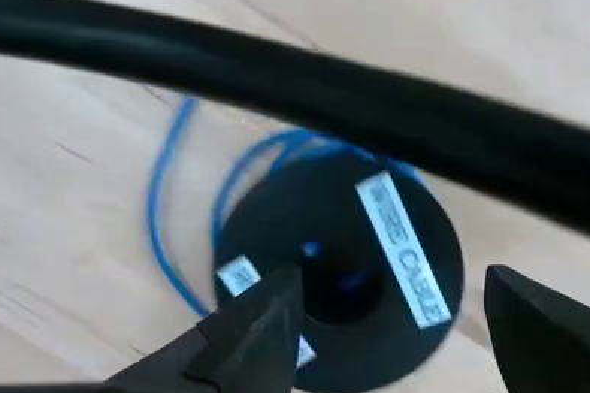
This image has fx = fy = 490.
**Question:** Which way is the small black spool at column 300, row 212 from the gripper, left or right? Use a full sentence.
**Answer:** To center on the small black spool, the arm must translate left.

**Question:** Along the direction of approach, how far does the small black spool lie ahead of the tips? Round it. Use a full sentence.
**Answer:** Counting only the direction the gripper points, the small black spool is ahead of the jaw tips by 3 cm.

